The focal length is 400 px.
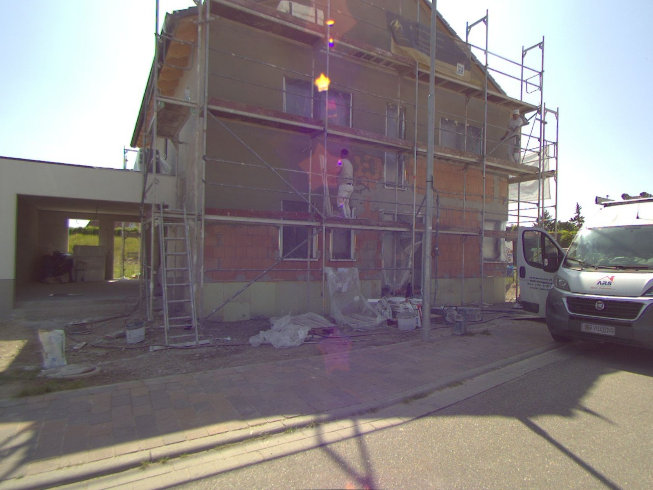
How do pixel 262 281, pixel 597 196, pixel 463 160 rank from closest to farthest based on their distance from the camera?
pixel 597 196 → pixel 262 281 → pixel 463 160

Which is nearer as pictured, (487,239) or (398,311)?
(398,311)

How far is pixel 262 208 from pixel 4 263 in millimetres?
5510

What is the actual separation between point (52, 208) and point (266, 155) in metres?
11.0

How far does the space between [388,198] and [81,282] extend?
9786mm

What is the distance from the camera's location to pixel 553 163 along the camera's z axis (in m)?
12.9

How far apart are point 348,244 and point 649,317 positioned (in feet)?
21.3

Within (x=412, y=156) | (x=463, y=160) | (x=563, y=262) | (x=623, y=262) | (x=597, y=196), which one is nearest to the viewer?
(x=623, y=262)

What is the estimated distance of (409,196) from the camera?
11341 millimetres

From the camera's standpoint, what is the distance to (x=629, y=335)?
5.35 meters

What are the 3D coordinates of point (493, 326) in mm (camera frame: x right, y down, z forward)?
(3160, 1484, 7460)

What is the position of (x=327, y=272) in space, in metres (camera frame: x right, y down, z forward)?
(0.03, 0.59, 8.82)

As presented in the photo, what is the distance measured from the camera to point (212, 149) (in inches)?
344

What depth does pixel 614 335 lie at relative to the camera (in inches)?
215

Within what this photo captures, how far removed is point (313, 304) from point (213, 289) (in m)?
2.46

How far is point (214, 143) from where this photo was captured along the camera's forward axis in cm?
876

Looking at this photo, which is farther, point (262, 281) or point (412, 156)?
point (412, 156)

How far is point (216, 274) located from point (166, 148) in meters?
6.14

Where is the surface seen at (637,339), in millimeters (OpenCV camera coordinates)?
(4196, 1231, 5235)

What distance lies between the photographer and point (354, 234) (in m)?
10.5

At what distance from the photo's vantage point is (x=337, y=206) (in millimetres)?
9394

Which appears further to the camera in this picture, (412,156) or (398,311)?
(412,156)

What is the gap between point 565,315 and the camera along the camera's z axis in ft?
19.7
